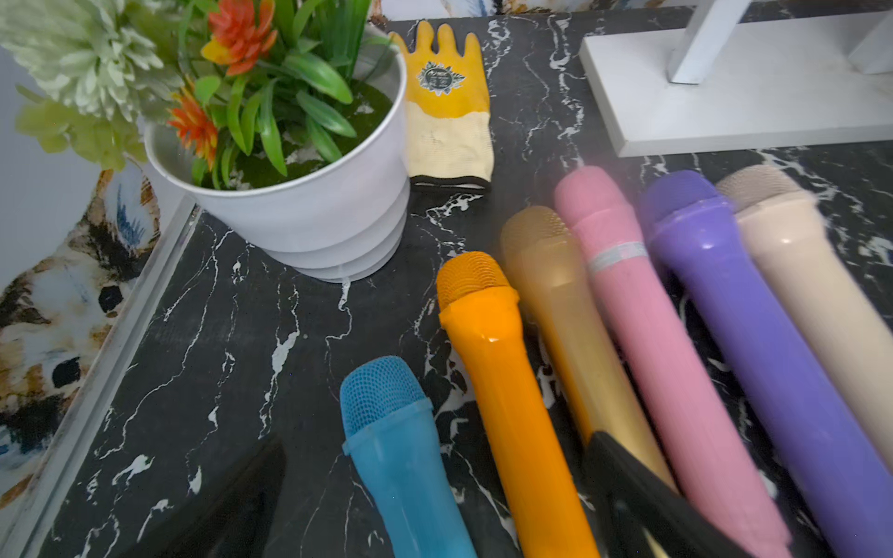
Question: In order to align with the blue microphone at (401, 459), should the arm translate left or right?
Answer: left

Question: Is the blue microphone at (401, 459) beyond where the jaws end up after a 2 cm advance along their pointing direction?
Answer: yes

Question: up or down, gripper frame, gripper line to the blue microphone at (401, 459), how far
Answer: 5.1 cm down

